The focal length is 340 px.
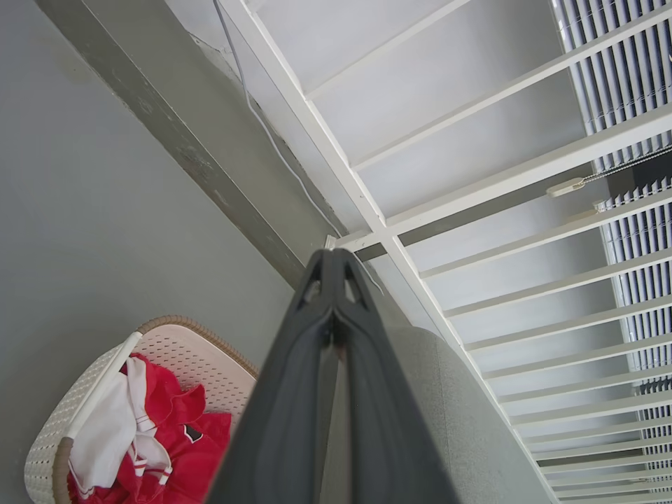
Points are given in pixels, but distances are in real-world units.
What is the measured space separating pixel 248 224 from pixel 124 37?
0.41 metres

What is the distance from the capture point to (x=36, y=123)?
17.80 inches

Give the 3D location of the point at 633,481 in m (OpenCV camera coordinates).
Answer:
(1.295, 1.002, 1.487)

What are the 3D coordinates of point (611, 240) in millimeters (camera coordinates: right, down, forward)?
(715, -30, 903)

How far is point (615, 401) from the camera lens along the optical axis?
124.7 cm

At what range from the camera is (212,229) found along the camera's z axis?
69.1cm

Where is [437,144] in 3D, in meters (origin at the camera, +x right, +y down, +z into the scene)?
(0.289, -0.306, 0.978)

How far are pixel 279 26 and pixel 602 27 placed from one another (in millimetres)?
674

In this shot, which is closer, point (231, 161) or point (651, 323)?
point (231, 161)

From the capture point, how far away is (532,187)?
0.96m

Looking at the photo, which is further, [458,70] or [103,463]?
[458,70]

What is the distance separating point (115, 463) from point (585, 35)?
0.98 meters

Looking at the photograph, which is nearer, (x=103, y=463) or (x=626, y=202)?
(x=103, y=463)

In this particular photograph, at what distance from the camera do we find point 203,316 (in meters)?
0.60

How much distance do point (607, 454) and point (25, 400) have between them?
1.96 m

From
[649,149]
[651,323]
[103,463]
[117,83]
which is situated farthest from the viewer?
[651,323]

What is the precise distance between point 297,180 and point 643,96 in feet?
2.58

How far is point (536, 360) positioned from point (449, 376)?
0.79 m

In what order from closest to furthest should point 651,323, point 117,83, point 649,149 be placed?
point 117,83 < point 649,149 < point 651,323

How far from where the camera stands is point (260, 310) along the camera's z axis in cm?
73.8

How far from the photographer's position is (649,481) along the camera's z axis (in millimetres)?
1463

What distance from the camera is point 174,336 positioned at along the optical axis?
0.42 meters

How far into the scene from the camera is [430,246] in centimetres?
115.1
